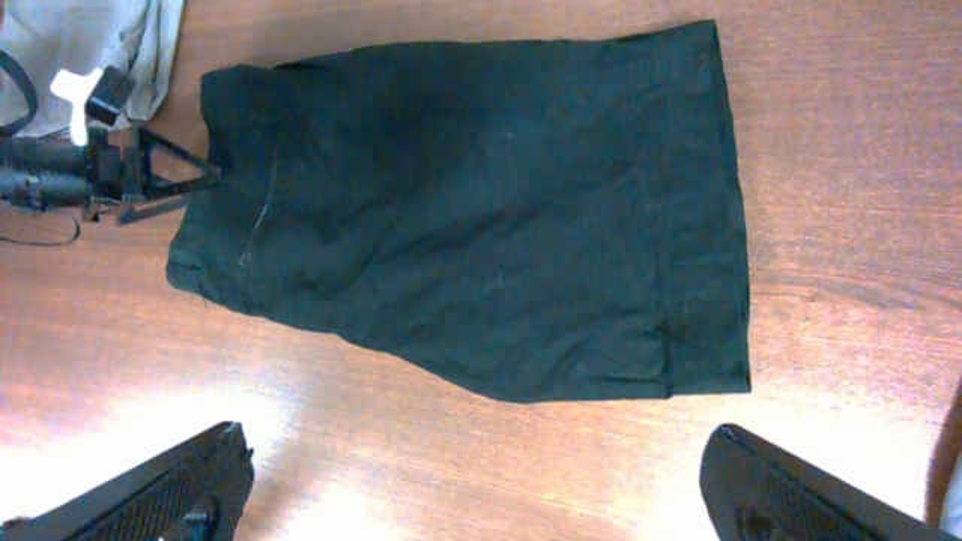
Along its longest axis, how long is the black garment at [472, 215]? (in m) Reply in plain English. The actual length of the black garment at [472, 215] is close to 0.538m.
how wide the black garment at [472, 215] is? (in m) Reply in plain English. The width across the black garment at [472, 215] works out to 0.318m.
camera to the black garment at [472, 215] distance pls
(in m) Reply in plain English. The distance between the lens and the black garment at [472, 215] is 0.436m.
